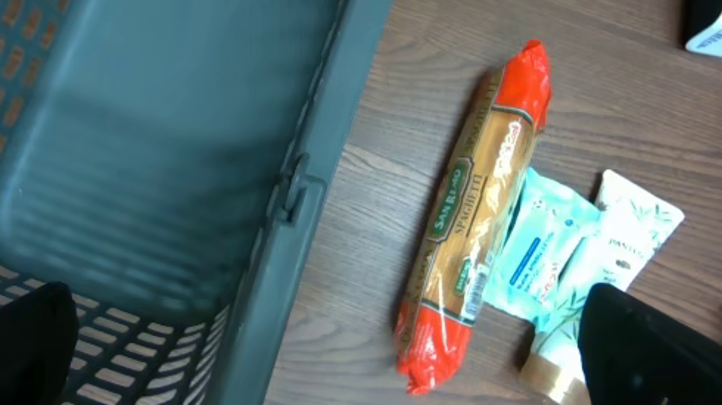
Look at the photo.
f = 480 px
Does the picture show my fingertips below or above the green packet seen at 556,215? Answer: below
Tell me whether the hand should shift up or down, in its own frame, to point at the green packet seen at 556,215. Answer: down
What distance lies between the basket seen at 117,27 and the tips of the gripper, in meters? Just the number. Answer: 0.419
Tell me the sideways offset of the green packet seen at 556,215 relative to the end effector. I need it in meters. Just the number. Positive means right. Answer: 0.210
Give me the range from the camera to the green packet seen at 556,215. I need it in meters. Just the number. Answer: 0.425
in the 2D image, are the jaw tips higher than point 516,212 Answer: no
